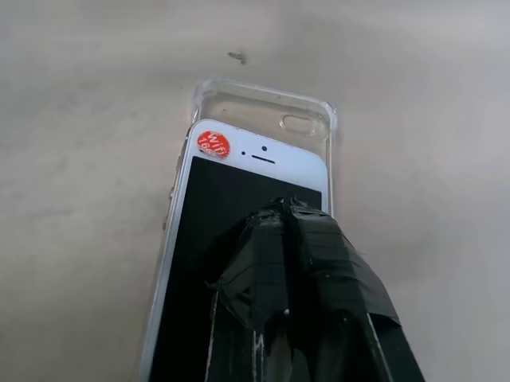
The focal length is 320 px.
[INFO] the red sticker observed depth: 11.0 cm
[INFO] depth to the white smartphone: 10.9 cm
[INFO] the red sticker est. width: 1.1 cm
